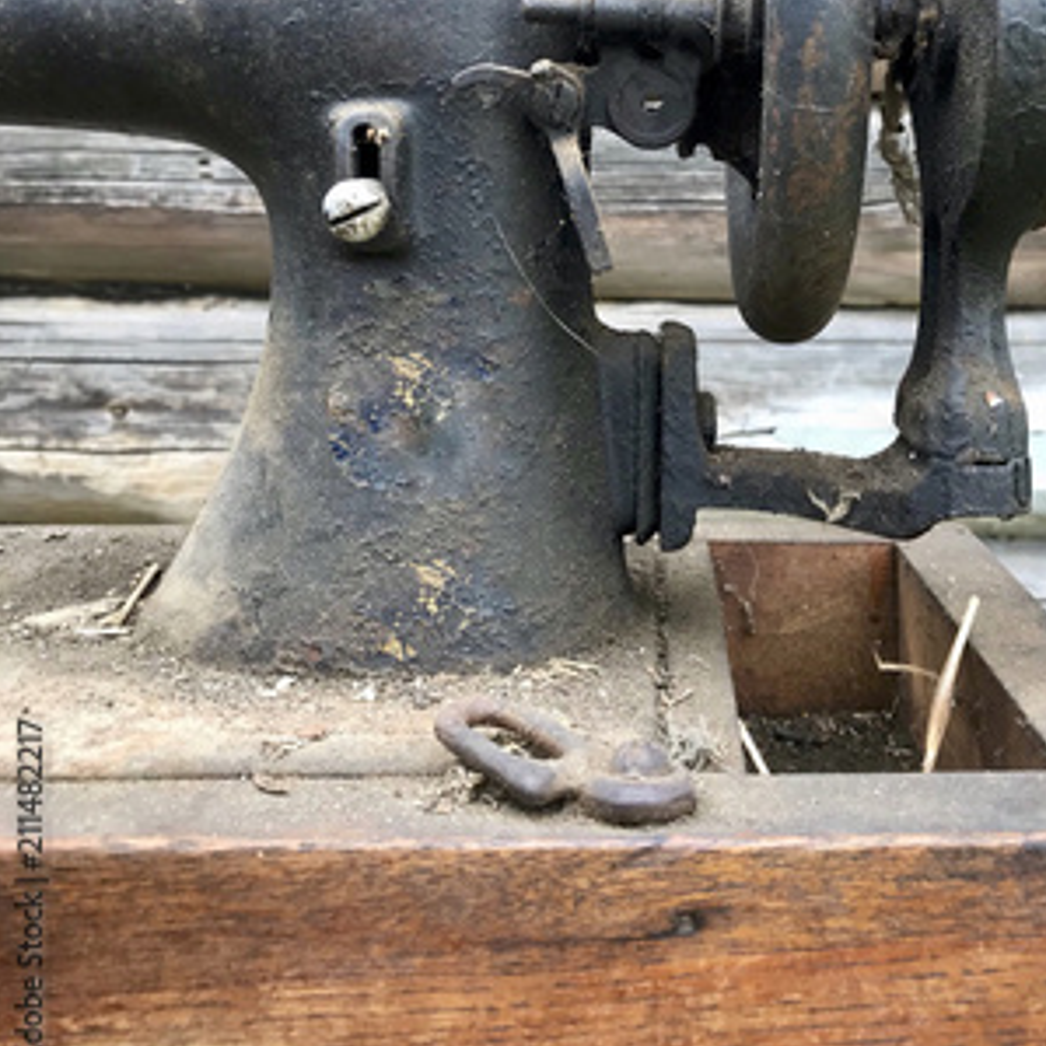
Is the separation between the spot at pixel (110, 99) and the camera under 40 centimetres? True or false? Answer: False.
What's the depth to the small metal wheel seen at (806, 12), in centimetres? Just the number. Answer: 48.5
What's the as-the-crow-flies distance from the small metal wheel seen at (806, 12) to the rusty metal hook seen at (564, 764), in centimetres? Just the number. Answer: 15.9
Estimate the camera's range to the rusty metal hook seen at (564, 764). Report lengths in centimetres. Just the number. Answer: 47.6
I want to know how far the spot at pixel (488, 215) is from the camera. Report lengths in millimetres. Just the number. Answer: 542
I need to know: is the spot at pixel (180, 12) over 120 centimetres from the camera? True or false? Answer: False.
